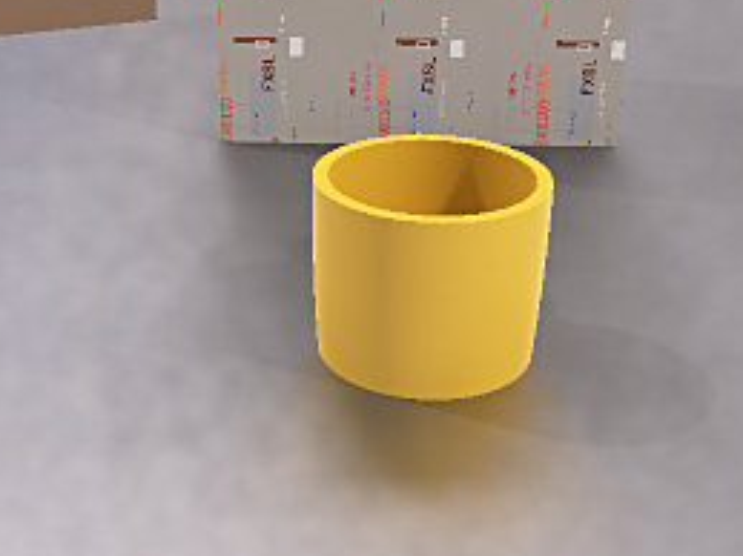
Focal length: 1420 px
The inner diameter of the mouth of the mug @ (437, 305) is 2.6 in.
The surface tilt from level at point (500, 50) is 90°.
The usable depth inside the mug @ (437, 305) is 2.2 in.
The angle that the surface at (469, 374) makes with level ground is 86°.
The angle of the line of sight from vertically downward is 65°.
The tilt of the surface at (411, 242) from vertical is 1°.
